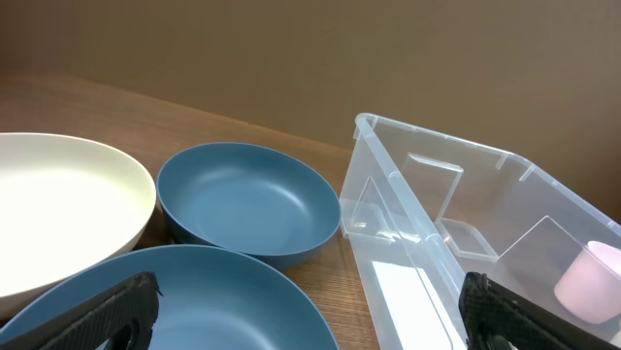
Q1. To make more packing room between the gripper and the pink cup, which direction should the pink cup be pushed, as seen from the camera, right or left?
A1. Right.

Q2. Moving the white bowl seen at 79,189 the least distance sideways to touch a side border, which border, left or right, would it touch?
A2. Left.

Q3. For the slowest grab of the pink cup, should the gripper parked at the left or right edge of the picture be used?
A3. Left.

